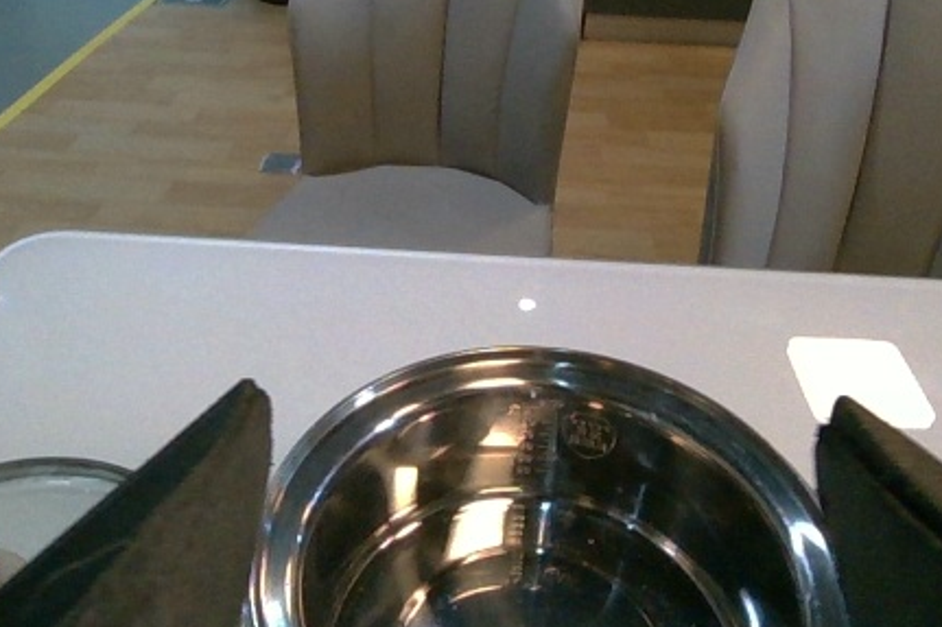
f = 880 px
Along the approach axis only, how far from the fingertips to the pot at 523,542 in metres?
0.233
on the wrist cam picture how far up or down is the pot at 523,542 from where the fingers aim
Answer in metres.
down by 0.295
